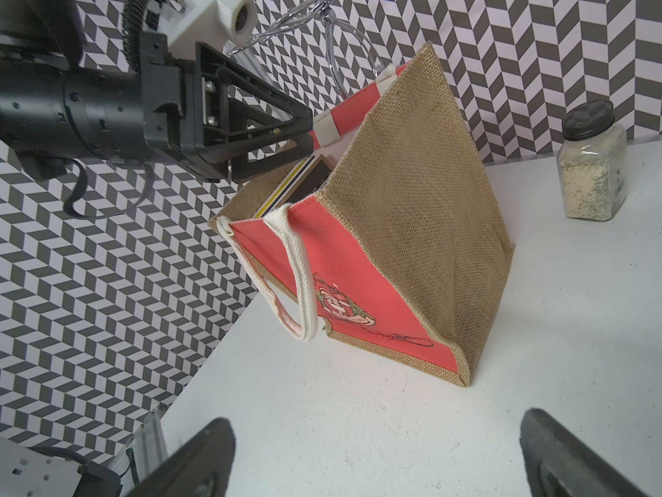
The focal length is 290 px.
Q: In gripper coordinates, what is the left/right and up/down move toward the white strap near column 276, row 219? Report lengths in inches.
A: left 2.1 in and up 0.9 in
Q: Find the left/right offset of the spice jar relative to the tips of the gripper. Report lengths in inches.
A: right 9.4 in
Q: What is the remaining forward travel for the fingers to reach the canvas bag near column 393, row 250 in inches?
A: around 5.3 in
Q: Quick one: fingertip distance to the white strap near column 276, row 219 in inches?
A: around 5.6 in
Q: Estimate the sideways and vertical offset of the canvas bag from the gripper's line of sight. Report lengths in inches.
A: right 1.2 in and up 0.0 in
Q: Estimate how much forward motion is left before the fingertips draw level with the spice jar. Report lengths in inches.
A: around 9.5 in
